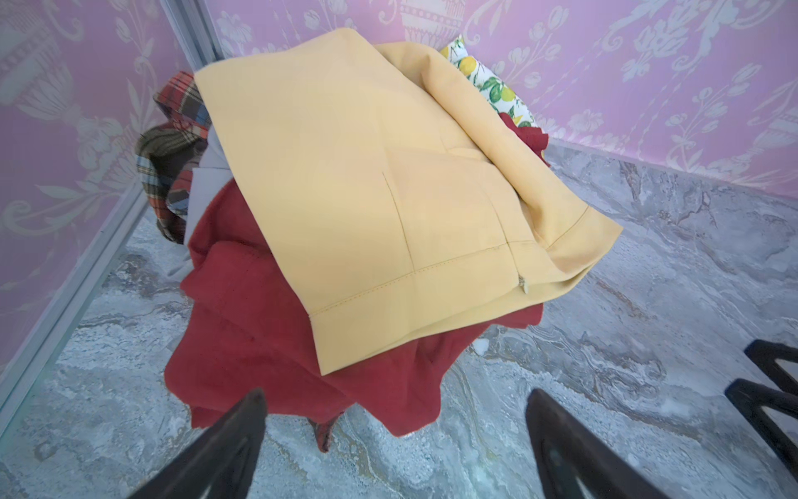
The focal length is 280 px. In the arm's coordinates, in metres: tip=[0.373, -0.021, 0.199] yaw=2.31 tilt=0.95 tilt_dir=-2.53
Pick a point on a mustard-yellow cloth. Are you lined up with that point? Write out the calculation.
Mustard-yellow cloth: at (380, 167)
Going straight down, the gripper lands at: (367, 402)
Error right in the picture ≈ 0.003 m
Error up in the picture ≈ 0.161 m
Picture right, in the arm's axes = (cos(yaw), sin(yaw)) = (cos(2.31), sin(2.31)) = (-0.674, 0.739)
Picture up, in the arm's axes = (-sin(yaw), cos(yaw)) = (-0.739, -0.674)
Move = error right * picture right + error up * picture up = 0.003 * (-0.674, 0.739) + 0.161 * (-0.739, -0.674) = (-0.121, -0.106) m
Target = tip + move = (0.373, -0.021) + (-0.121, -0.106) = (0.252, -0.127) m
Distance to move = sqrt((-0.121)^2 + (-0.106)^2) = 0.161 m
Lined up (within 0.02 m)? 0.161 >= 0.02, so no
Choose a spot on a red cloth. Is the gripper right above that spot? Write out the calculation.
Red cloth: at (245, 347)
Going straight down, the gripper lands at: (367, 402)
Error right in the picture ≈ -0.087 m
Error up in the picture ≈ 0.033 m
Picture right, in the arm's axes = (cos(yaw), sin(yaw)) = (cos(2.31), sin(2.31)) = (-0.674, 0.739)
Picture up, in the arm's axes = (-sin(yaw), cos(yaw)) = (-0.739, -0.674)
Move = error right * picture right + error up * picture up = -0.087 * (-0.674, 0.739) + 0.033 * (-0.739, -0.674) = (0.034, -0.087) m
Target = tip + move = (0.373, -0.021) + (0.034, -0.087) = (0.407, -0.108) m
Distance to move = sqrt(0.034^2 + (-0.087)^2) = 0.093 m
Lined up (within 0.02 m)? 0.093 >= 0.02, so no
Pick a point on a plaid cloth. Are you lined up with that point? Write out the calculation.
Plaid cloth: at (170, 148)
Going straight down, the gripper lands at: (367, 402)
Error right in the picture ≈ -0.193 m
Error up in the picture ≈ 0.203 m
Picture right, in the arm's axes = (cos(yaw), sin(yaw)) = (cos(2.31), sin(2.31)) = (-0.674, 0.739)
Picture up, in the arm's axes = (-sin(yaw), cos(yaw)) = (-0.739, -0.674)
Move = error right * picture right + error up * picture up = -0.193 * (-0.674, 0.739) + 0.203 * (-0.739, -0.674) = (-0.020, -0.279) m
Target = tip + move = (0.373, -0.021) + (-0.020, -0.279) = (0.353, -0.300) m
Distance to move = sqrt((-0.020)^2 + (-0.279)^2) = 0.280 m
Lined up (within 0.02 m)? 0.280 >= 0.02, so no
